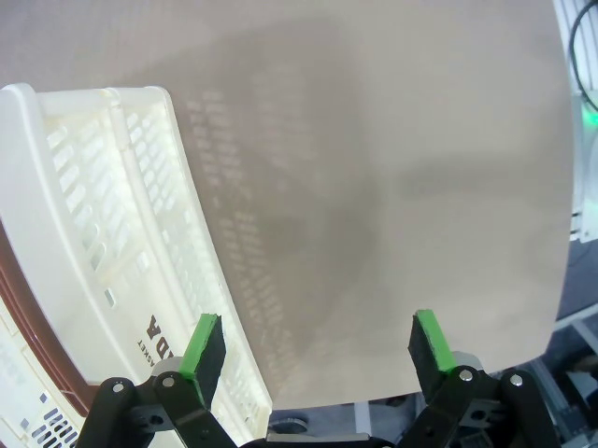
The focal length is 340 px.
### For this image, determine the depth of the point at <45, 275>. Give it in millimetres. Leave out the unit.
109

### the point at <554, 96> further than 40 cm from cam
no

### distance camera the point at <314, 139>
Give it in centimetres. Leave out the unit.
26.6

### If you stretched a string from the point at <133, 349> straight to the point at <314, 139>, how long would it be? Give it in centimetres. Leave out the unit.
20.1

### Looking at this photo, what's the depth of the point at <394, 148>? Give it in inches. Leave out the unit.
10.4

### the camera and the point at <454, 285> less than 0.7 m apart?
yes

